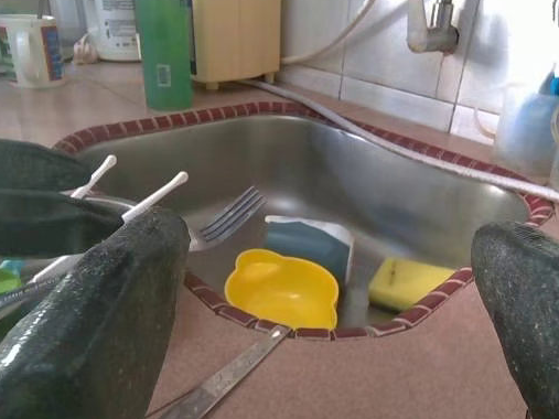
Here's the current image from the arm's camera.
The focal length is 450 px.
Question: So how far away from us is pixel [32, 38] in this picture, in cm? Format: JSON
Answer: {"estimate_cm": 61.3}

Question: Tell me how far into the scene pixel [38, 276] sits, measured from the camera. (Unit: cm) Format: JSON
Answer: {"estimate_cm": 22.7}

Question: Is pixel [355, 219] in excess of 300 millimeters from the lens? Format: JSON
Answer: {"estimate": true}

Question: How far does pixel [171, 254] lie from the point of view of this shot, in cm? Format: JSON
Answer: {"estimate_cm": 8.7}

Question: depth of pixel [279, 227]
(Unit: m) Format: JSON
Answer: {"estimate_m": 0.491}

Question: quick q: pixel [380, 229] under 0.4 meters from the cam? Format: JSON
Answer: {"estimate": false}

